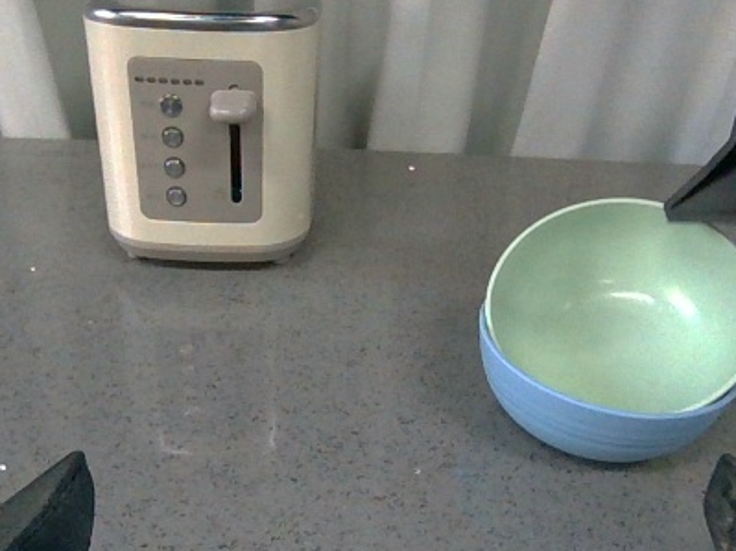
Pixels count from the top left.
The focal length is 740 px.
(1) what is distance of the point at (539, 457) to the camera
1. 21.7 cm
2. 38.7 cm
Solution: 2
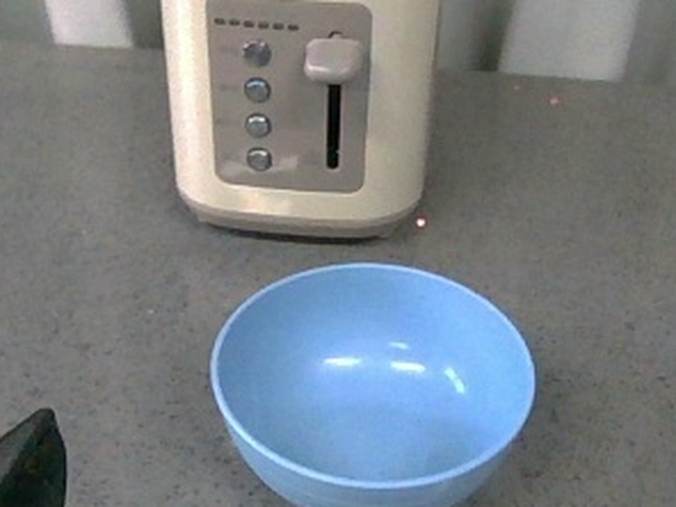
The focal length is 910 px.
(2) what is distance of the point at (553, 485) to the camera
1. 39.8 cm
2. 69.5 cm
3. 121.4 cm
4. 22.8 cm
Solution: 1
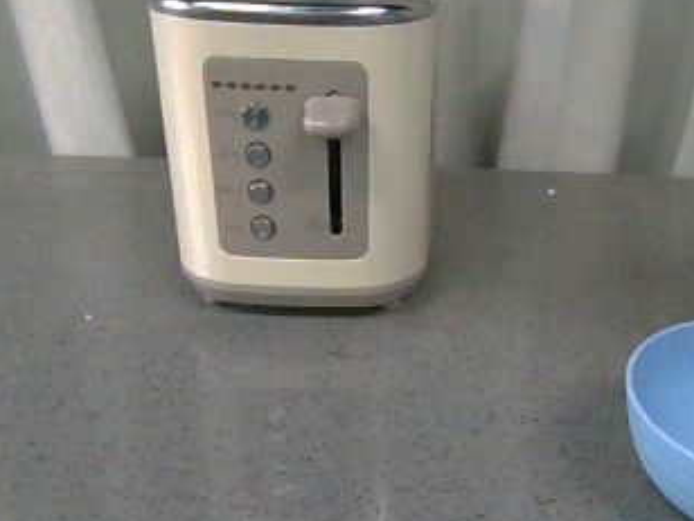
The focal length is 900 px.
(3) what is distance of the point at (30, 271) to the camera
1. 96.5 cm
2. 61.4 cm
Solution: 2
